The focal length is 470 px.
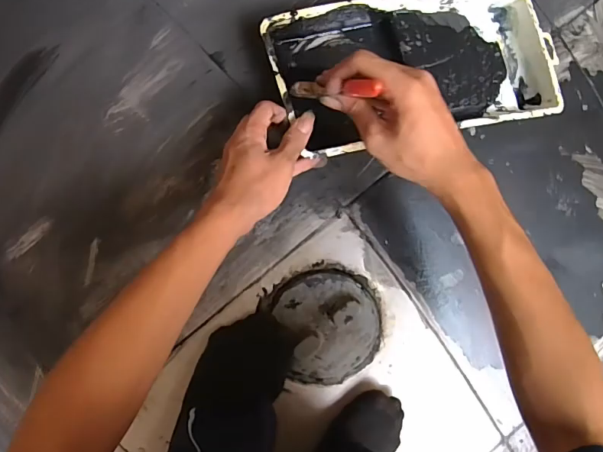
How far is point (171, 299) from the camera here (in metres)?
0.33

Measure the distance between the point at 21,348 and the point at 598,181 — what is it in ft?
2.62

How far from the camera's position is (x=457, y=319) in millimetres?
548

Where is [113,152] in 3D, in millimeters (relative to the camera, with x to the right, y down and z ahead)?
(-204, -88, 489)

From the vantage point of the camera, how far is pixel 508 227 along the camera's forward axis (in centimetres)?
33.2

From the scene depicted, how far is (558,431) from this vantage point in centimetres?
29.3

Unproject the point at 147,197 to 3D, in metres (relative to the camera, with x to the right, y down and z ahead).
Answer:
(-0.168, -0.035, 0.498)

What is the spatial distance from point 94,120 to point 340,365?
399mm

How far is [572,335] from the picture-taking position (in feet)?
1.00

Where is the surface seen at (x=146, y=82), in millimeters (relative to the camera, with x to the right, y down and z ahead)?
(-166, -165, 487)

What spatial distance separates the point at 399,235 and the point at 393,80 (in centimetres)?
24.6

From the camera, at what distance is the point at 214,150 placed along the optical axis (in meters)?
0.50

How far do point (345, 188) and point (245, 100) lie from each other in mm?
145

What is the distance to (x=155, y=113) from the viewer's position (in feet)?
1.61

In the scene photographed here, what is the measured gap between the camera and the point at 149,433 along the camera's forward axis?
0.51 metres

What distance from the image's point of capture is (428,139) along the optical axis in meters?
0.34

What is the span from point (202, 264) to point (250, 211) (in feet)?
0.20
